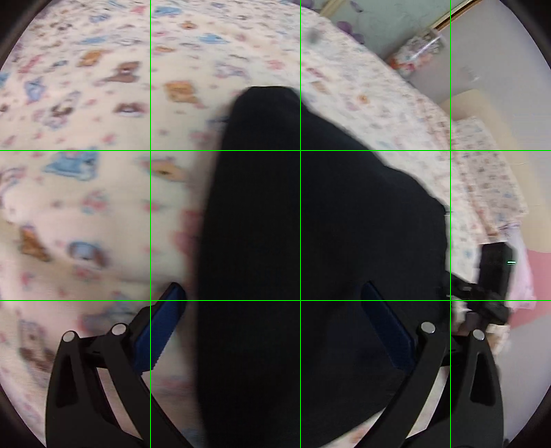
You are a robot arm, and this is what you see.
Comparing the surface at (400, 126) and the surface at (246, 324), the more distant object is the surface at (400, 126).
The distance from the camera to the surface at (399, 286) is 164 millimetres.
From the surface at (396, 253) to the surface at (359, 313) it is 73 millimetres.
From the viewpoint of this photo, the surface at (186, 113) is 157 millimetres away.
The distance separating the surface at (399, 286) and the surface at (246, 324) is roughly 143 millimetres.
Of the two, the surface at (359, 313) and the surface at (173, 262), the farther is the surface at (359, 313).
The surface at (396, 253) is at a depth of 170 millimetres.
